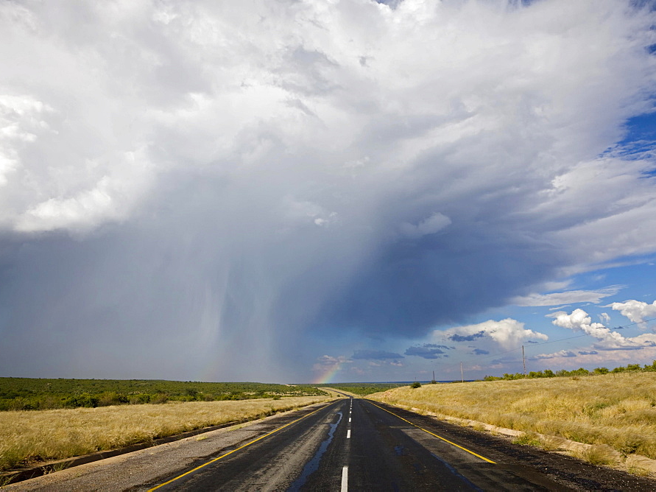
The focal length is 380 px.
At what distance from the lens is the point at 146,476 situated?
992 centimetres

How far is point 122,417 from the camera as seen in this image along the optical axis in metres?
22.5

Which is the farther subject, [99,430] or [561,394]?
[561,394]

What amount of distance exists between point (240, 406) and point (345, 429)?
21.8m

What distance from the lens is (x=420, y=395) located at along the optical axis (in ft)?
197

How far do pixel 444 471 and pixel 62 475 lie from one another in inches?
408

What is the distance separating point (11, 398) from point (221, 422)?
3347cm

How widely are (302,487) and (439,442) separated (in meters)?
8.85

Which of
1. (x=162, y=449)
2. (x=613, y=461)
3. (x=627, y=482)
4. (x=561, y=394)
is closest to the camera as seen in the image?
(x=627, y=482)

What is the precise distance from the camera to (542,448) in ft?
43.5

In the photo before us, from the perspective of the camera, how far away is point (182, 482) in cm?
897

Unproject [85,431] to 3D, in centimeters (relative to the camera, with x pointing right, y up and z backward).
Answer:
(-996, -764, -1565)

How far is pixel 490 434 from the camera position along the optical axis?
17847mm

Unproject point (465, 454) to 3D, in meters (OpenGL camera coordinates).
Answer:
(4.50, -6.83, -12.24)

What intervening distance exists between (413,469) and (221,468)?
5301mm

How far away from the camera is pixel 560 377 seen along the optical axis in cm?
7121

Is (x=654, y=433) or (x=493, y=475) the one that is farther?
(x=654, y=433)

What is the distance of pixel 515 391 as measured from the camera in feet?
126

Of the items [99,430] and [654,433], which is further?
[99,430]

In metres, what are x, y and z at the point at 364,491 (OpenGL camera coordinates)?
(0.77, -5.24, -8.02)

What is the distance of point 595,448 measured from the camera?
1108 cm

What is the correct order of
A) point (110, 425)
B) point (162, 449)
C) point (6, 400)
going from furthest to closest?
point (6, 400) → point (110, 425) → point (162, 449)

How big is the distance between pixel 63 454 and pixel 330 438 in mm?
10045
